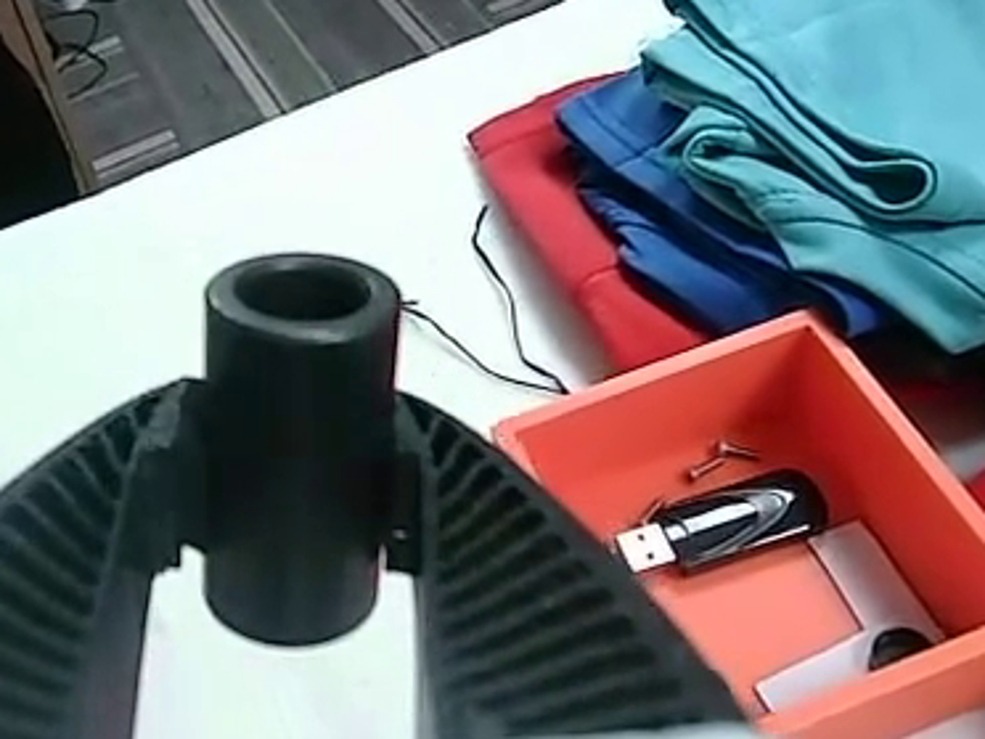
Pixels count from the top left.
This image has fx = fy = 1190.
Q1. What's the real length of the black sleeve, longest dimension? Use a full sentence.
A1. The longest visible dimension of the black sleeve is 1.7 inches.

Q2. I'd like to know the width of the black sleeve. Use a full sentence.
A2. A grasp on the black sleeve requires a jaw opening of about 0.8 inches.

